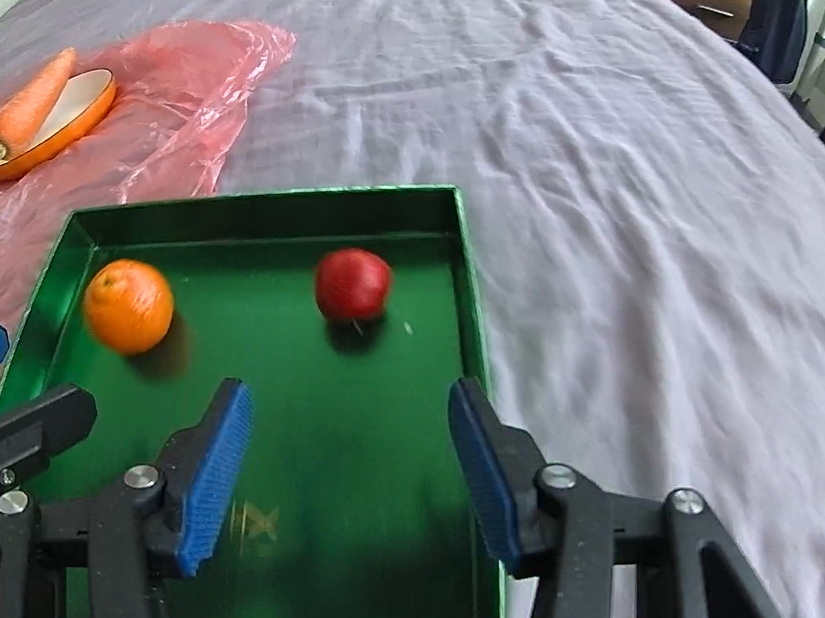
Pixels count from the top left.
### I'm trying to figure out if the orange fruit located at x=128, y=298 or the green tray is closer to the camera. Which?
green tray

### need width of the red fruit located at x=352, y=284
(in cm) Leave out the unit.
3.2

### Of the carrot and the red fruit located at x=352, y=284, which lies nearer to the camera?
red fruit

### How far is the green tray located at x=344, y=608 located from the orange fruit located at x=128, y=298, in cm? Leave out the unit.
15.8

